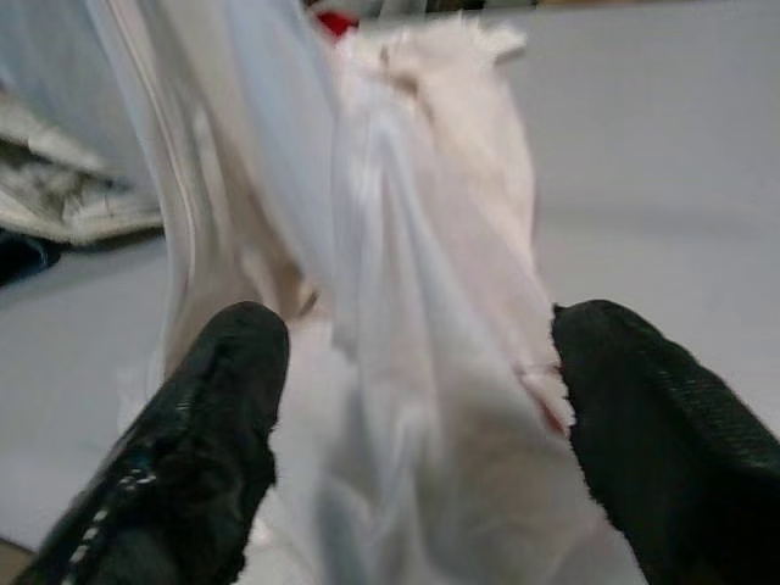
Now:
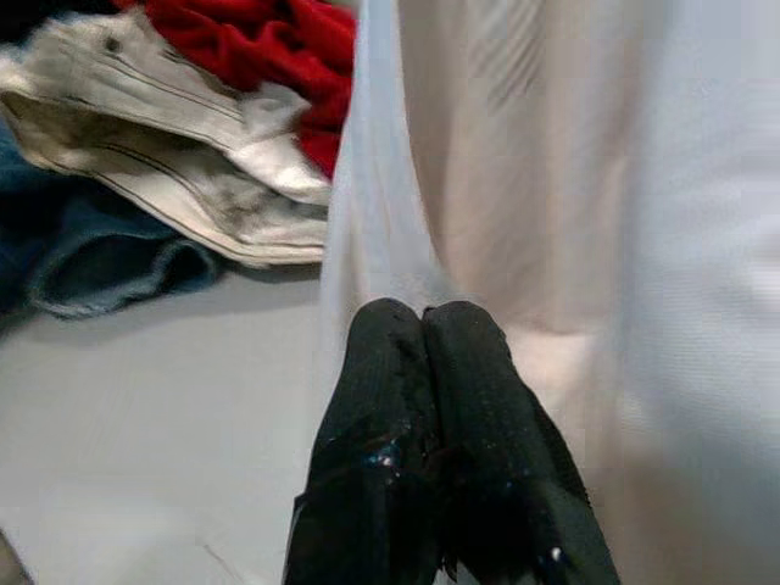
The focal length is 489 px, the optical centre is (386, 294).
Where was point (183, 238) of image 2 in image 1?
[4, 232]
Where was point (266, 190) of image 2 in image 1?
[76, 173]
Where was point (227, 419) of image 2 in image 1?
[89, 361]
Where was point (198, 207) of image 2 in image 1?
[12, 201]
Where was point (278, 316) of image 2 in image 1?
[117, 277]
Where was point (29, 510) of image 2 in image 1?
out of view
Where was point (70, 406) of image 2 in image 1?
out of view
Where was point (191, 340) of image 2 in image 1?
[40, 315]
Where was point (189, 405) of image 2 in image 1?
[52, 361]
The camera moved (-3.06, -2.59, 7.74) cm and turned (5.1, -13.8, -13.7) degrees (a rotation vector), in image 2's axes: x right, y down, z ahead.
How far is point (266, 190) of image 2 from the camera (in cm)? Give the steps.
In image 1: (76, 173)
Lens distortion: small
With the camera's turn undone = (76, 173) rotated by (-5.1, 13.8, 13.7) degrees = (252, 180)
Disparity in x = 252 - 266 = -14 px
Pixels from centre = 252 - 386 = -134 px
Depth = (focal length · move right - pixels from centre · move ahead) / disparity = (489 · (-3.06) - (-134) · 7.74) / (-14) = (-1496.34 - (-1037.16)) / (-14) = -459.18 / (-14) = 32.8 cm
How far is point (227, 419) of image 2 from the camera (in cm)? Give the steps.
In image 1: (89, 361)
Lens distortion: small
With the camera's turn undone = (89, 361) rotated by (-5.1, 13.8, 13.7) degrees = (218, 344)
Disparity in y = 344 - 419 = -75 px
Pixels from centre = 344 - 294 = 50 px
Depth = (focal length · move down - pixels from centre · move ahead) / disparity = (489 · (-2.59) - 50 · 7.74) / (-75) = (-1266.51 - 387) / (-75) = -1653.51 / (-75) = 22.0 cm
